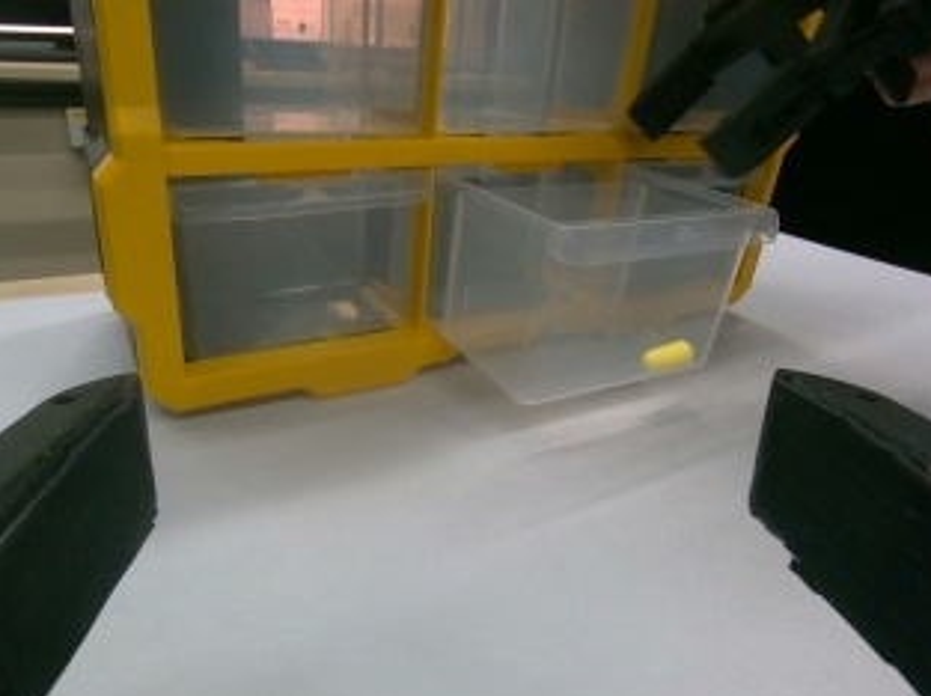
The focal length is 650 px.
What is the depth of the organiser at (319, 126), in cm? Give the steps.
Physical size ≈ 27.4 cm
Opposite edges: (96, 205), (765, 205)
Size in the image = 765 - 96 = 669 px
Distance = focal length · physical size / size in the image = 650 · 27.4 / 669 = 26.6 cm
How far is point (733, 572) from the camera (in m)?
0.225
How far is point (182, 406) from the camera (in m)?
0.281
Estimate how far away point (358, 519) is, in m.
0.239
